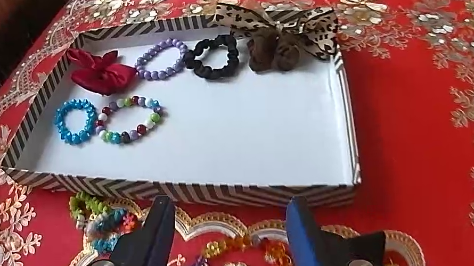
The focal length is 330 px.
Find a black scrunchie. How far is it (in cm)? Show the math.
Pixel: (223, 39)
Edge pixels: (185, 64), (238, 52)
Span in the image = sqrt((238 - 185)^2 + (64 - 52)^2) = 54 px
Physical span ≈ 6.0 cm
Depth = focal length * physical span / span in the image = 330 * 6.0 / 54 = 36.7 cm
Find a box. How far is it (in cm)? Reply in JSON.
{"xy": [270, 138], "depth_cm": 29.1}
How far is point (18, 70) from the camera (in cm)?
46.0
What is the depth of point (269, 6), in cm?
43.6
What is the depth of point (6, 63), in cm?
56.7
